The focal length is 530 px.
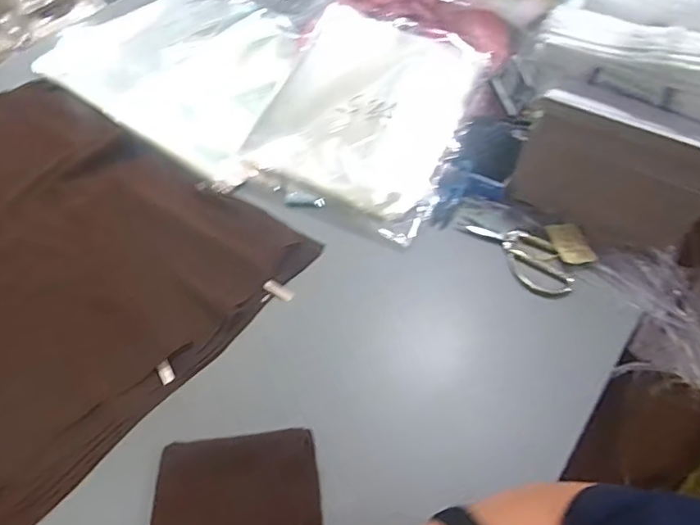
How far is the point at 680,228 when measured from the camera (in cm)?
64.2

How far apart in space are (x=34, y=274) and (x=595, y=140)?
0.693 m

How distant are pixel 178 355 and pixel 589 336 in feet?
1.527

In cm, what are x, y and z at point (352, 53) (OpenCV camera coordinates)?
(0.2, -32.7, 82.3)

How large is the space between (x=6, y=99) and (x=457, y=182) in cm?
80.6

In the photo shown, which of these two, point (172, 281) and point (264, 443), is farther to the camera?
point (172, 281)

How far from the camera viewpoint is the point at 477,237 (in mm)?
688

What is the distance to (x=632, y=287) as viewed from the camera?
0.641m

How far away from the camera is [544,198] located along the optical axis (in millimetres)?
751

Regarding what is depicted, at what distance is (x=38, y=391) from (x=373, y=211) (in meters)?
0.451

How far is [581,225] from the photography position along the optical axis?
2.352ft

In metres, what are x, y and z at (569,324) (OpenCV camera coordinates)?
(0.248, 0.069, 0.629)

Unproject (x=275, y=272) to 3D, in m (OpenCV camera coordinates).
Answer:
(-0.095, 0.011, 0.668)

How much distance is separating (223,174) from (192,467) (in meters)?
0.416

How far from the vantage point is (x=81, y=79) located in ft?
3.085

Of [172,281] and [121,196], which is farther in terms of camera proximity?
[121,196]

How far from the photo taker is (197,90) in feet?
3.101

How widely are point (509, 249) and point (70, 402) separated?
0.542m

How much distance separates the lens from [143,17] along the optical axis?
3.588ft

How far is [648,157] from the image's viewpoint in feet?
1.977

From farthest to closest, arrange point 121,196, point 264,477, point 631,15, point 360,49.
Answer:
point 360,49 > point 121,196 > point 631,15 > point 264,477

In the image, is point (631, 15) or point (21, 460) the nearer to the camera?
point (21, 460)

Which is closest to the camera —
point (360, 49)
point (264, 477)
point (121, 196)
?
point (264, 477)
